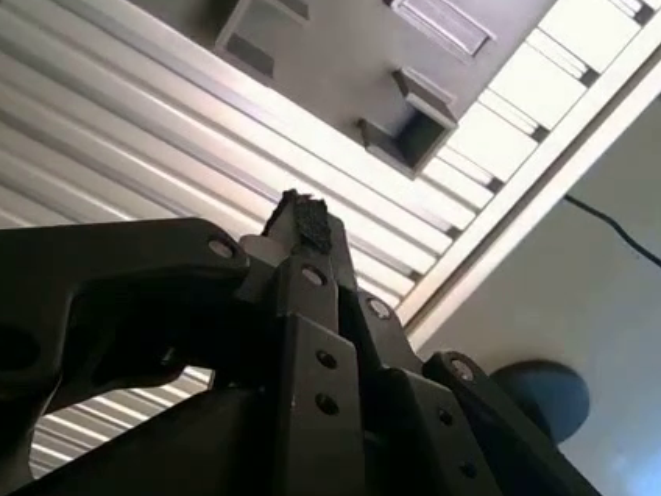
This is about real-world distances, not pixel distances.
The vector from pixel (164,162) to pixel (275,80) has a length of 9 cm.
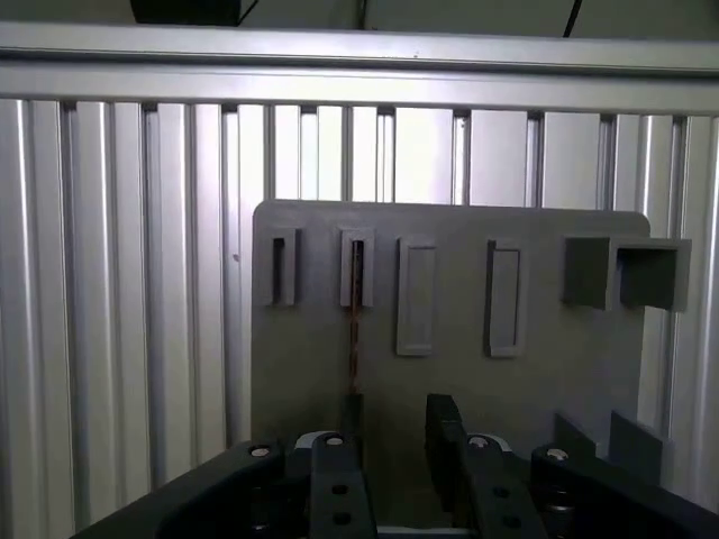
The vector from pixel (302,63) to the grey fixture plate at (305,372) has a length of 16 cm.
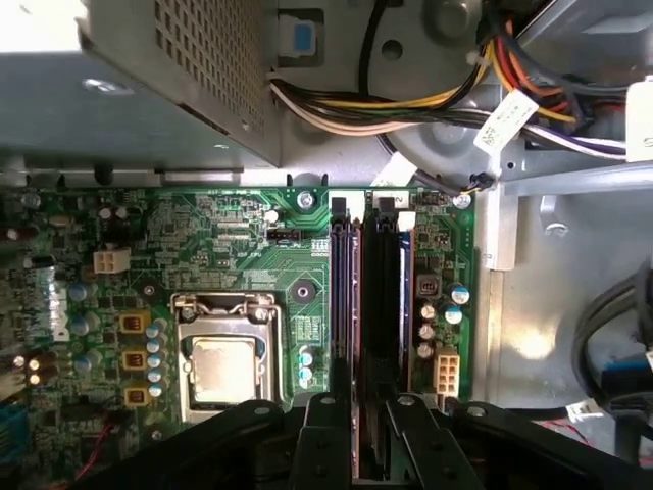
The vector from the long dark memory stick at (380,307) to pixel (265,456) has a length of 8 cm.
